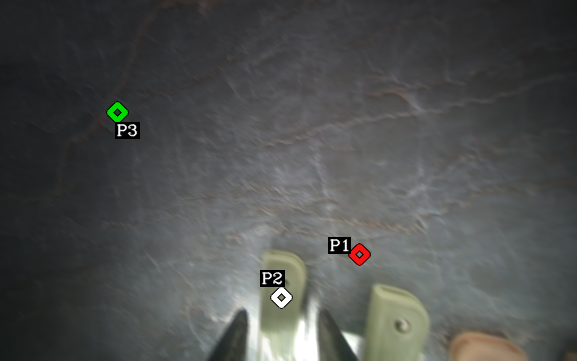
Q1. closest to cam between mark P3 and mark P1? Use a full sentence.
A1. For mark P3 versus mark P1, closer to the camera is mark P1.

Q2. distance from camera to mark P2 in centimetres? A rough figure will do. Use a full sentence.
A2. Seen from the camera, mark P2 lies at a depth of 10 cm.

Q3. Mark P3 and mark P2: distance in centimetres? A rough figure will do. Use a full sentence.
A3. The estimated distance from mark P2 to mark P3 is 15 cm.

